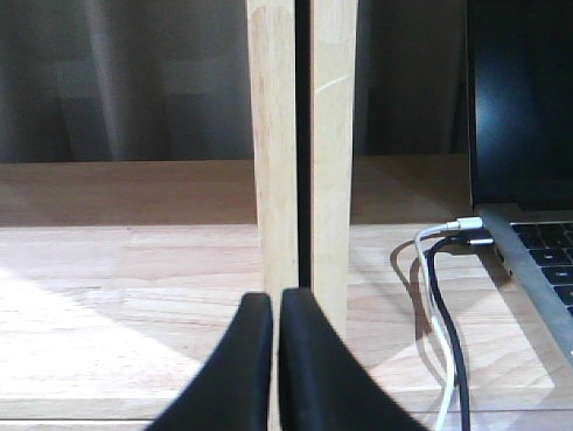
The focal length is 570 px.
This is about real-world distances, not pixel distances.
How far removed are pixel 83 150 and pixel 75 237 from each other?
233 millimetres

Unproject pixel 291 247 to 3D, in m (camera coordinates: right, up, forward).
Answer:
(0.002, -0.015, 0.269)

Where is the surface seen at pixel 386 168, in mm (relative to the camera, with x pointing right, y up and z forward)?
(96, 45, 556)

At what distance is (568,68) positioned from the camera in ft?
1.47

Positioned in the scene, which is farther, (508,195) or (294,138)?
(508,195)

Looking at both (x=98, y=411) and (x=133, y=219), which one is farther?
(x=133, y=219)

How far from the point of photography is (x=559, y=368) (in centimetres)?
32.8

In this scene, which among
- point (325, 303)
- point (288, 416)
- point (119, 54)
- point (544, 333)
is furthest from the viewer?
point (119, 54)

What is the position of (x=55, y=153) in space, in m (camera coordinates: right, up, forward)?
(-0.267, 0.071, 0.664)

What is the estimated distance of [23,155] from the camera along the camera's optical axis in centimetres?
66.2

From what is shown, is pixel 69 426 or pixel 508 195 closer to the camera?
pixel 69 426

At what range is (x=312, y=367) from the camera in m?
0.09

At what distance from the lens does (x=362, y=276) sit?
405 millimetres

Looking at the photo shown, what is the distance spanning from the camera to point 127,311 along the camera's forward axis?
14.85 inches

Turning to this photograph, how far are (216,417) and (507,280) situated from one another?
359mm

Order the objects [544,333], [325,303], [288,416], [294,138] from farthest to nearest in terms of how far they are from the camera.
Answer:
[544,333], [325,303], [294,138], [288,416]

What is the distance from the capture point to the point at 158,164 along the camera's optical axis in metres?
0.59

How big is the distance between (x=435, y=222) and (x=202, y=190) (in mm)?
209

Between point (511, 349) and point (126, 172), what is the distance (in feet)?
1.27

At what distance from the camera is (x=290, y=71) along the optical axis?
0.736 ft

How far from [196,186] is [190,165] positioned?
57mm

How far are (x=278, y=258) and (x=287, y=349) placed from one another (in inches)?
6.86

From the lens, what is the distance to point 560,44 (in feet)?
1.46
